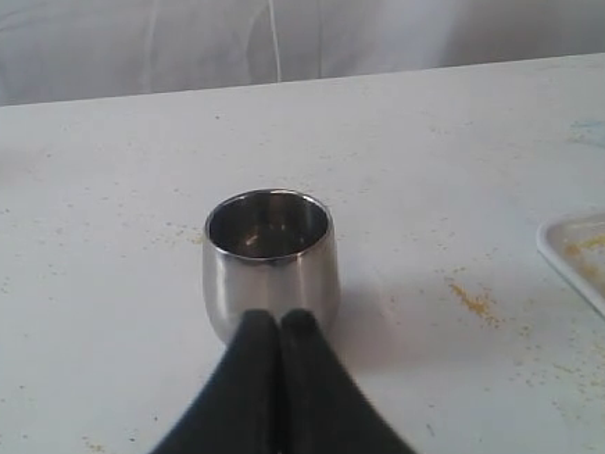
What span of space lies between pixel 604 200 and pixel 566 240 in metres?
0.07

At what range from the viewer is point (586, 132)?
1.938 feet

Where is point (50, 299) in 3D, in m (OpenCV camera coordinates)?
(-0.158, 0.045, 0.426)

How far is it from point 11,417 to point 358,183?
0.970ft

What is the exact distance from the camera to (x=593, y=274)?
43.0 cm

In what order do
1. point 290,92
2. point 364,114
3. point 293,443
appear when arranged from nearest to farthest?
point 293,443
point 364,114
point 290,92

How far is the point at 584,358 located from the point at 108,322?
263mm

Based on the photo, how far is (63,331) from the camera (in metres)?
0.40

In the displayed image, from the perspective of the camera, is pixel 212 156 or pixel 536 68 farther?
pixel 536 68

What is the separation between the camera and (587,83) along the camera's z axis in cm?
67.4

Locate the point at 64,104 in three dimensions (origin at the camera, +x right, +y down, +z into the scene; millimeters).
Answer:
(-255, -131, 716)

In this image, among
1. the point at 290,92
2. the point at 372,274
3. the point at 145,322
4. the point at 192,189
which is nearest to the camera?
the point at 145,322

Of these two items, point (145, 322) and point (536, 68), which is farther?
point (536, 68)

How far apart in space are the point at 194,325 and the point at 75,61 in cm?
46.9

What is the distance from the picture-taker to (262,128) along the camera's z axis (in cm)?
62.6

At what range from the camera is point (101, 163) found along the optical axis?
58.9 centimetres

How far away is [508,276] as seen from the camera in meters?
0.43

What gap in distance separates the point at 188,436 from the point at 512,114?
1.951 ft

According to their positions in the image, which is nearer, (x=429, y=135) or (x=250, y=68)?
(x=429, y=135)

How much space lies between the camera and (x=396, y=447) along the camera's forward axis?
0.258 feet

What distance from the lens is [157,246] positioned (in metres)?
0.47

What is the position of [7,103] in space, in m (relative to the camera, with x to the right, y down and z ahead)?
(-0.341, -0.143, 0.771)

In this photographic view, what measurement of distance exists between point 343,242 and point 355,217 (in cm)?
3.3
